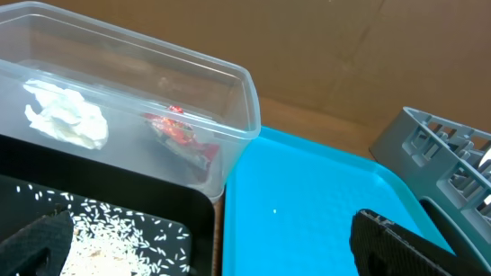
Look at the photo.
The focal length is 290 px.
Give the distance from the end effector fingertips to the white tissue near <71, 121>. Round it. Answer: 23 cm
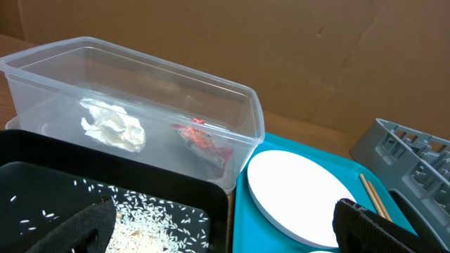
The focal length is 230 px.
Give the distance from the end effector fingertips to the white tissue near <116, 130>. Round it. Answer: 22 cm
